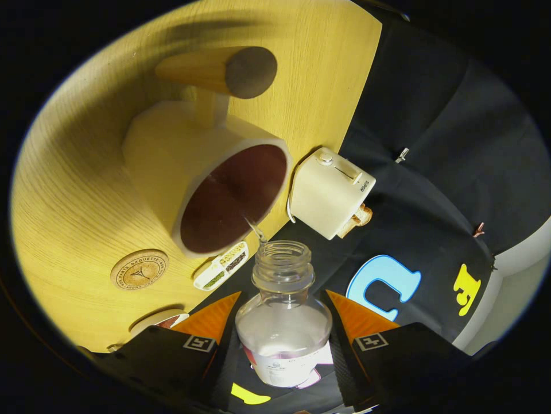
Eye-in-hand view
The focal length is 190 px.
From the camera's viewpoint, the closer of the spot at 403,209 and the spot at 396,280 is the spot at 396,280.
The direct distance between the spot at 279,117 and the spot at 403,209 works out to 790 mm.
Along the camera's viewing axis, the spot at 437,187 is 725 mm out.
